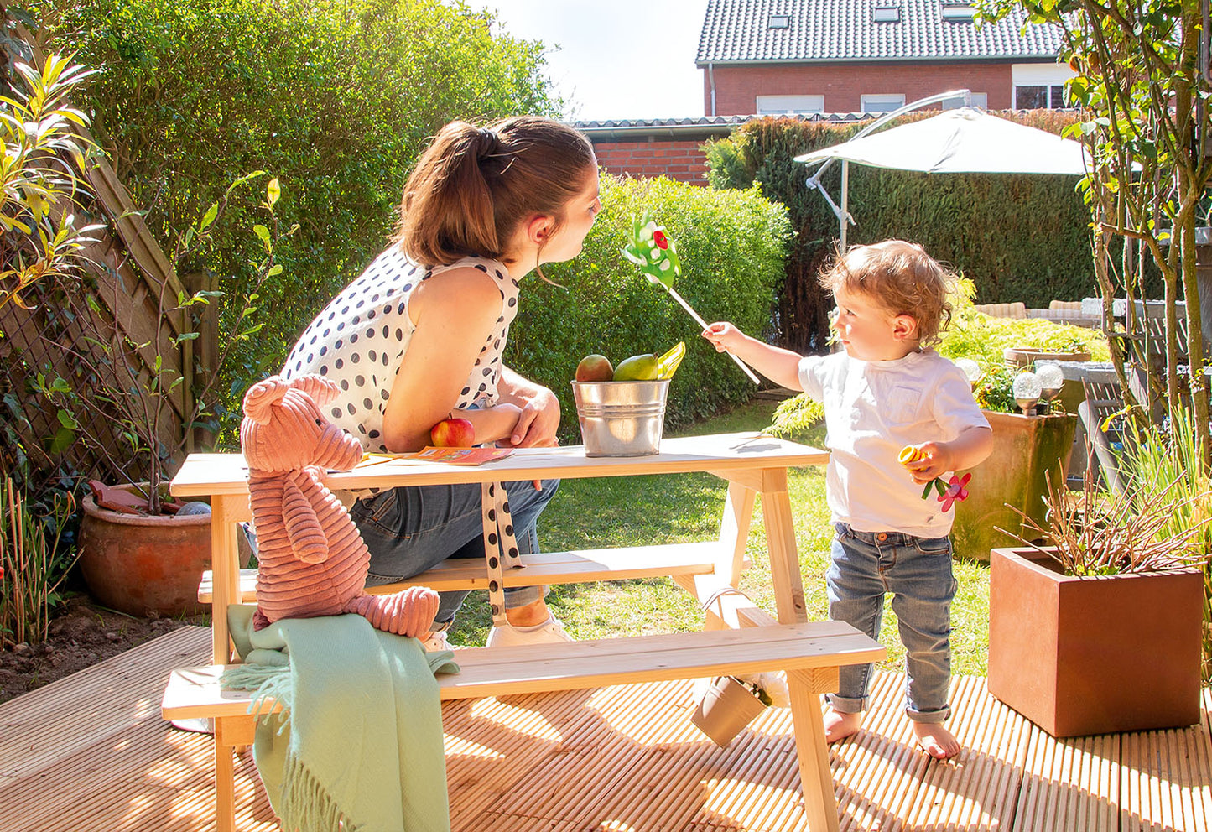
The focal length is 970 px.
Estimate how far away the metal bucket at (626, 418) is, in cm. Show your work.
Edge pixels: (571, 382), (670, 382)
Actual span ≈ 19.8 cm
Apparent span = 670 - 571 = 99 px
Distance from the camera = focal length * actual span / apparent span = 970 * 19.8 / 99 = 194.0 cm
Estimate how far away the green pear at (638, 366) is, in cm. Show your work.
Edge pixels: (615, 369), (658, 368)
Actual span ≈ 8.5 cm
Apparent span = sqrt((658 - 615)^2 + (369 - 368)^2) = 43 px
Distance from the camera = focal length * actual span / apparent span = 970 * 8.5 / 43 = 191.7 cm
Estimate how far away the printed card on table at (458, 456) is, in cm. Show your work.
Edge pixels: (406, 454), (508, 456)
Actual span ≈ 20.2 cm
Apparent span = sqrt((508 - 406)^2 + (456 - 454)^2) = 102 px
Distance from the camera = focal length * actual span / apparent span = 970 * 20.2 / 102 = 192.1 cm
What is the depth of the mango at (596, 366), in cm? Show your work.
Edge pixels: (576, 370), (613, 370)
Actual span ≈ 7.4 cm
Apparent span = 613 - 576 = 37 px
Distance from the camera = focal length * actual span / apparent span = 970 * 7.4 / 37 = 194.0 cm
